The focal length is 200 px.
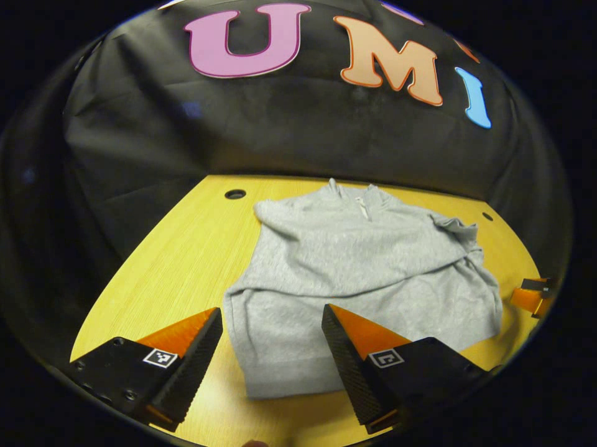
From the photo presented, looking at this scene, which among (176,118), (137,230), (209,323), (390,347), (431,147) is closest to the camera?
(390,347)

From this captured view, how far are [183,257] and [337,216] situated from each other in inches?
11.54

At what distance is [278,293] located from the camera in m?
0.23

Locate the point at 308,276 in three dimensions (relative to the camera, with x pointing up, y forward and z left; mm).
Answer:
(-78, 249, -14)

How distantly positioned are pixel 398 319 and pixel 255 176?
0.53 metres

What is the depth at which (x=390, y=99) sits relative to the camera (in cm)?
38.6

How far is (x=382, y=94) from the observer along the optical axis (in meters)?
0.38

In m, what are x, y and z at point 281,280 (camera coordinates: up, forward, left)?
(-0.084, 0.247, 0.021)

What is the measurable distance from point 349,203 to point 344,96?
312mm

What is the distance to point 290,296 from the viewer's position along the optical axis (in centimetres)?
23.3

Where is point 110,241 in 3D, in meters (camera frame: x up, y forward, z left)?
(-0.071, 0.470, 0.663)

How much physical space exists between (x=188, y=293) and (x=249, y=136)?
1.432 feet

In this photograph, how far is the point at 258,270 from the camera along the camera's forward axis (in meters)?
0.25

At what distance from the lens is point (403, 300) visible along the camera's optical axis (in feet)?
0.72

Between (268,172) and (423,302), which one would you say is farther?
(268,172)

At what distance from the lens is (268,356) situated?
165 mm

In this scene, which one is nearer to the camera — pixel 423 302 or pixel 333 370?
pixel 333 370

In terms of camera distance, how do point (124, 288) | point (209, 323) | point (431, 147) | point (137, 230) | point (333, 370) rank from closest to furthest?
point (209, 323)
point (333, 370)
point (124, 288)
point (431, 147)
point (137, 230)

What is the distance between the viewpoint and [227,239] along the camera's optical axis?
0.33 metres

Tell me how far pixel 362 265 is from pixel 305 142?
0.39m

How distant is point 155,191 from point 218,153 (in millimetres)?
246

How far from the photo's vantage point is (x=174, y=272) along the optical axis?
10.01 inches

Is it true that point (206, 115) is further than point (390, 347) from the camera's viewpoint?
Yes
